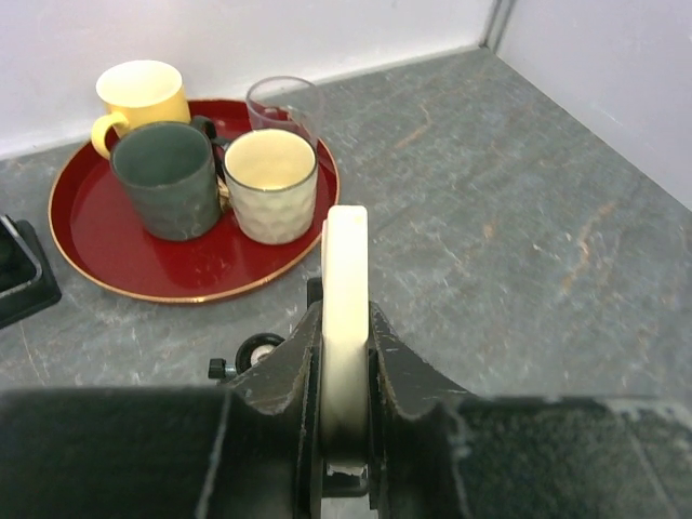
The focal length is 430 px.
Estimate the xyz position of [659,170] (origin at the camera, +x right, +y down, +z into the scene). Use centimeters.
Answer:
(42.0, -12.5, 57.4)

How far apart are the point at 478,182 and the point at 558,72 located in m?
0.30

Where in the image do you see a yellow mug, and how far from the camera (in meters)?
[138, 91], 0.428 meters

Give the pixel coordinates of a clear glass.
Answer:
[282, 103]

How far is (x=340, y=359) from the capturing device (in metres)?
0.10

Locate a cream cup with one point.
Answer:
(271, 184)

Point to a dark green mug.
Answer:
[165,178]

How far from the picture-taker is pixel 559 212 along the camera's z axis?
1.689ft

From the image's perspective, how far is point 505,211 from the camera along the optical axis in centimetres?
50.8

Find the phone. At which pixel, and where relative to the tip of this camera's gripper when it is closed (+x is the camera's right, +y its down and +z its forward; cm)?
(346, 293), offset (0.0, -1.0, -3.7)

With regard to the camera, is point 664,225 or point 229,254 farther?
point 664,225

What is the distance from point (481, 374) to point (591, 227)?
0.824 feet

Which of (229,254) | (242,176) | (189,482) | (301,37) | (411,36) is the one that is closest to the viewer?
(189,482)

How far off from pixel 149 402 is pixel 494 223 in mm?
499

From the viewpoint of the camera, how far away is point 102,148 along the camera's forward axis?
1.319 feet

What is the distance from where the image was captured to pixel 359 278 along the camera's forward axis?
114 mm

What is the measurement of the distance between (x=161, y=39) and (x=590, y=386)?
60.7 cm

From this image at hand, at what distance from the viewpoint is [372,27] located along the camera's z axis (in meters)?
0.64

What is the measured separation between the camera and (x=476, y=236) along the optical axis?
0.48 meters

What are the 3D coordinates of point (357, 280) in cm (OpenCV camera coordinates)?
(0.1, 0.5, 11.4)

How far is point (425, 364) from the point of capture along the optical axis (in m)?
0.09

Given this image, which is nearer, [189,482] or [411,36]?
[189,482]
